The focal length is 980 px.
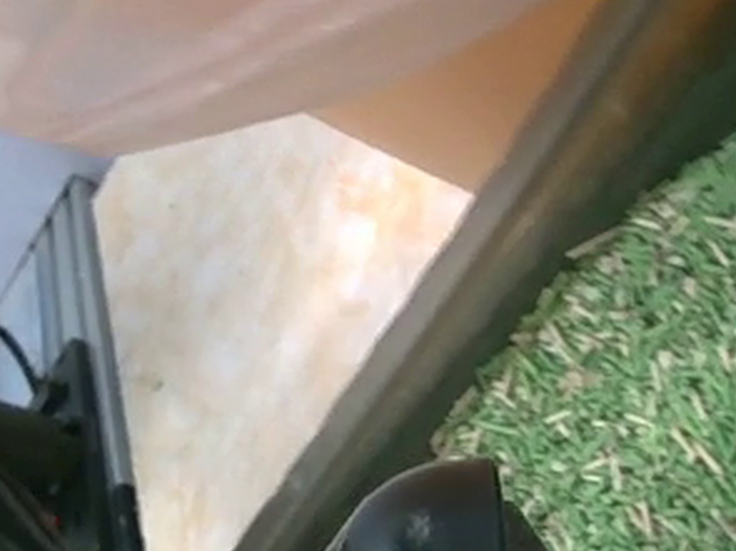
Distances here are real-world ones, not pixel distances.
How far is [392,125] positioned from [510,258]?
101 mm

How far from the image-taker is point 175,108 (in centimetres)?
15.7

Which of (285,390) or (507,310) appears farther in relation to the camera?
(285,390)

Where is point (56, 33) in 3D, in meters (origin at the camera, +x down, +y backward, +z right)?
(-0.033, -0.147, -0.043)

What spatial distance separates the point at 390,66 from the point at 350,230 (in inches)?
10.35

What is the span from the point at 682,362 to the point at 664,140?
0.154 feet

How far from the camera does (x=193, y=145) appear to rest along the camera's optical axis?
0.622m

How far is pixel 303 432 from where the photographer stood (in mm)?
393

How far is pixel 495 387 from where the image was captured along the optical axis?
219 mm

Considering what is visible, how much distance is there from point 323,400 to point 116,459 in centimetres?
18.8

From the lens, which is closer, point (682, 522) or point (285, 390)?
point (682, 522)

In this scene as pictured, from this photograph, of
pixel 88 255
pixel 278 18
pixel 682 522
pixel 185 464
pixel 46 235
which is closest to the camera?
pixel 278 18

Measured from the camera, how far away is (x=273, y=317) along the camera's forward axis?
45.1 cm

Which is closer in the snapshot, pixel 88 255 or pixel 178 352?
pixel 178 352

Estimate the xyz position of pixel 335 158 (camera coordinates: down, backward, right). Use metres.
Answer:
(-0.052, -0.460, -0.014)

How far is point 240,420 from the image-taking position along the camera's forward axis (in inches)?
17.24

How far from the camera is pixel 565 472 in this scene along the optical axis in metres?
0.203

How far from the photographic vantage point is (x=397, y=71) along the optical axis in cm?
16.3

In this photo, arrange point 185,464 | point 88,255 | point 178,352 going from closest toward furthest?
point 185,464, point 178,352, point 88,255

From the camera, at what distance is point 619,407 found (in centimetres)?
19.6

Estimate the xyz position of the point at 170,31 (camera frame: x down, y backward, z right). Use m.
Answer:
(-0.035, -0.149, -0.028)

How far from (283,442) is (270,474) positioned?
14mm

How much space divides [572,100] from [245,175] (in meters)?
0.381
